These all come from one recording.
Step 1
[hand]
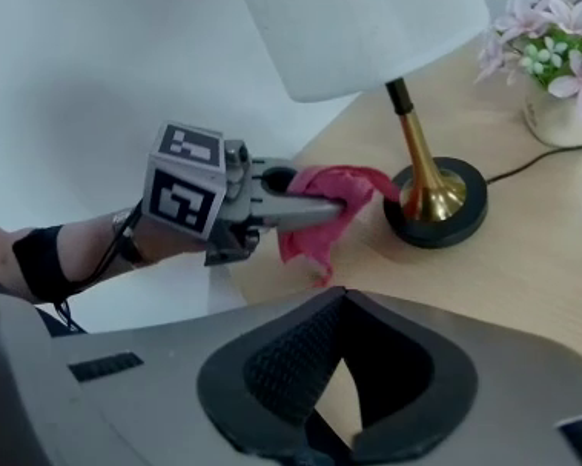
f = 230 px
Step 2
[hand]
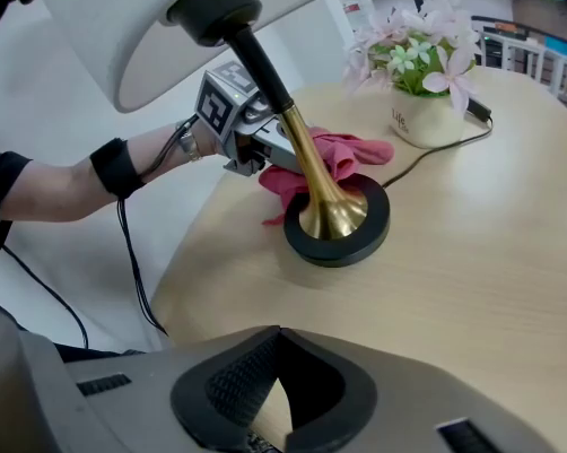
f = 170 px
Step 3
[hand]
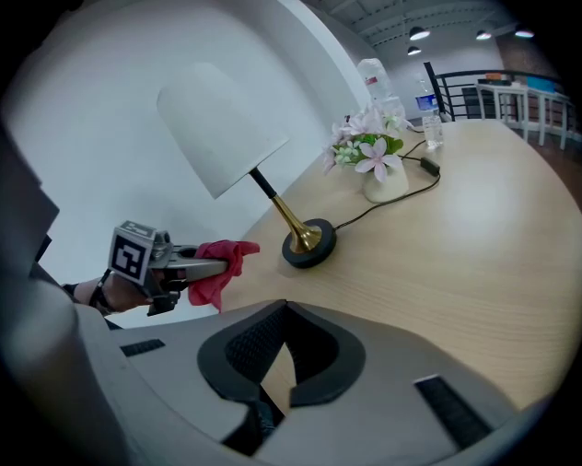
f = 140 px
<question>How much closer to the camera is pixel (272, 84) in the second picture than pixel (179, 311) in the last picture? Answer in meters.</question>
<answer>0.351 m.</answer>
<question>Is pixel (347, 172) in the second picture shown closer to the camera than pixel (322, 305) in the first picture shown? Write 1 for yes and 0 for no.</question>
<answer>0</answer>
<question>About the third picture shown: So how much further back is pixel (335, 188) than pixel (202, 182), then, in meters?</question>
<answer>0.278 m.</answer>
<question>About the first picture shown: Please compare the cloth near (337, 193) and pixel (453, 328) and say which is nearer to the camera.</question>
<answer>Pixel (453, 328).</answer>
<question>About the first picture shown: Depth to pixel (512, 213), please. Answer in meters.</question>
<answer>0.184 m.</answer>
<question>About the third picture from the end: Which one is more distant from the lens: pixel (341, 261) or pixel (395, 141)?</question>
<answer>Pixel (395, 141).</answer>
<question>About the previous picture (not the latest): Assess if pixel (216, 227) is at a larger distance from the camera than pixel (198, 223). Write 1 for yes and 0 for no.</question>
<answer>0</answer>
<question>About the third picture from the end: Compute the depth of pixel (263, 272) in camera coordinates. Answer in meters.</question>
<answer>0.387 m.</answer>
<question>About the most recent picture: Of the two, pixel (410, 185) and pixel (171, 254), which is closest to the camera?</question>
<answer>Pixel (171, 254).</answer>
